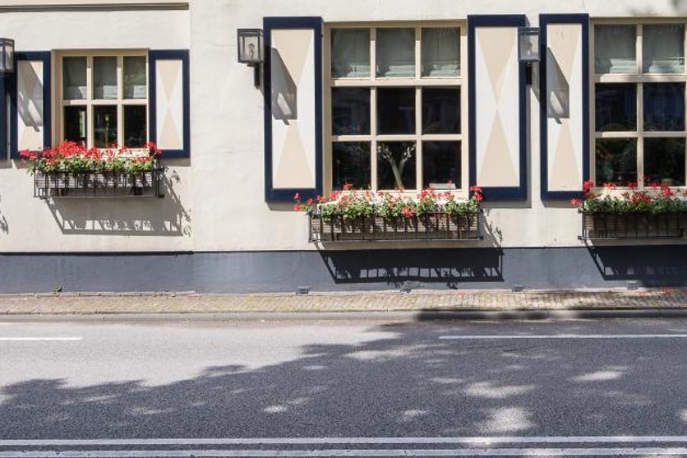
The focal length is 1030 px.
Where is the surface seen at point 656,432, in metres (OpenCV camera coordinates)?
(1.98, 1.28, 6.51)

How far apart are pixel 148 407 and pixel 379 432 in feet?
6.02

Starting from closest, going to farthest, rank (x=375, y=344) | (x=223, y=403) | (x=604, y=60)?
(x=223, y=403), (x=375, y=344), (x=604, y=60)

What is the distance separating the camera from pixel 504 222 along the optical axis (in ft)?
41.0

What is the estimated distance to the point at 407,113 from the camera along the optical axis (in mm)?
12728

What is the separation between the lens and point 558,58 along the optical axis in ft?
40.0

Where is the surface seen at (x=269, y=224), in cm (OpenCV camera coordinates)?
(-89, -8, 1289)

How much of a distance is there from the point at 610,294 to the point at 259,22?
17.6 feet

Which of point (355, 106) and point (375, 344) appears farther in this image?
point (355, 106)

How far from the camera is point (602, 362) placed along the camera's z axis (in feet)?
28.2

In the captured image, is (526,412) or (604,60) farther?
(604,60)

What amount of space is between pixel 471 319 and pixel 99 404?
4580 millimetres

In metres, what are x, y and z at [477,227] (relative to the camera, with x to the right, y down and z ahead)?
(1.63, -0.02, 12.45)

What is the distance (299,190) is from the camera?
41.8 ft

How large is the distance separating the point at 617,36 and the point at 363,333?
16.3 feet

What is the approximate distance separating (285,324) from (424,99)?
337cm

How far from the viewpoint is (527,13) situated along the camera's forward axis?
12.2 m

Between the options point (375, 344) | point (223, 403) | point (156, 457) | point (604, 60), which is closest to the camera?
point (156, 457)

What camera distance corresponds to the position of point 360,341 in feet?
32.8

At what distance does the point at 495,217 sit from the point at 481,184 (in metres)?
0.44

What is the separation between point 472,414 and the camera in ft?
23.4

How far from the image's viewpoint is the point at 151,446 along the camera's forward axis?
6.72m

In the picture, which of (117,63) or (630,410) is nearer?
(630,410)
